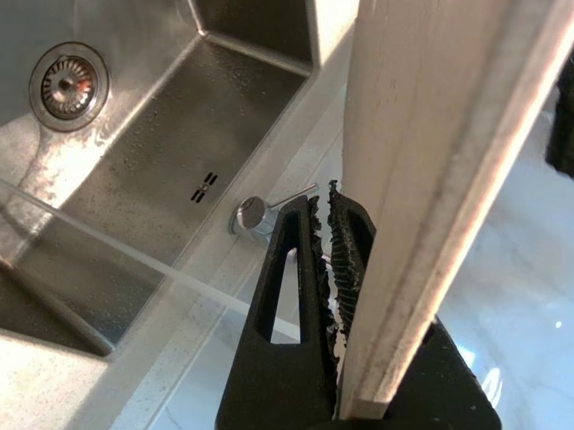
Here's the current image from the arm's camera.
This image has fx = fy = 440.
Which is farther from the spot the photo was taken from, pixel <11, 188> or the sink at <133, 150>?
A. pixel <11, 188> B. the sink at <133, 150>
B. the sink at <133, 150>
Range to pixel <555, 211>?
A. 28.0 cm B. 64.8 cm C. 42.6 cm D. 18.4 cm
B. 64.8 cm
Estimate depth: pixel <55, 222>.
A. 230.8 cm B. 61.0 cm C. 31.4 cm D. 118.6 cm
B. 61.0 cm
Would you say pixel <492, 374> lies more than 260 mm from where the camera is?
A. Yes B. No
A. Yes
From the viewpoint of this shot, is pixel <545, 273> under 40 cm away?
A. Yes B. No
B. No
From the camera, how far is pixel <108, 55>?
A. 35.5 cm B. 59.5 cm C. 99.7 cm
B. 59.5 cm
